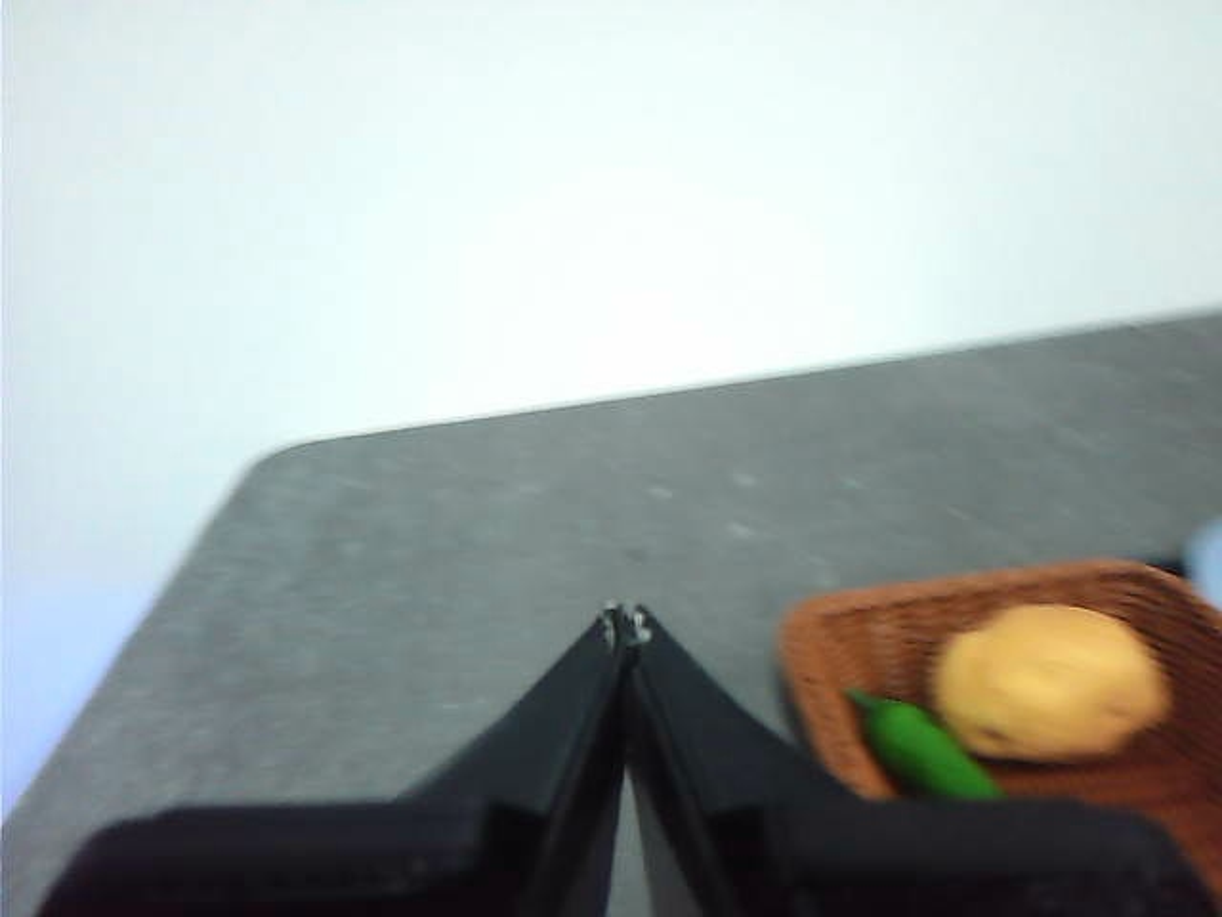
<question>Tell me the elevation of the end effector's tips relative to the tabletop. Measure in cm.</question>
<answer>24</answer>
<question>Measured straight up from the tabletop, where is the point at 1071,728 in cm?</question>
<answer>5</answer>
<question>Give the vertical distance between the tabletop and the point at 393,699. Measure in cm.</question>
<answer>0</answer>
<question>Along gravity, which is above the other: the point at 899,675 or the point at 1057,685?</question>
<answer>point at 1057,685</answer>
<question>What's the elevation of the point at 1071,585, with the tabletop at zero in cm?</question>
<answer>6</answer>
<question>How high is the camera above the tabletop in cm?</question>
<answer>33</answer>
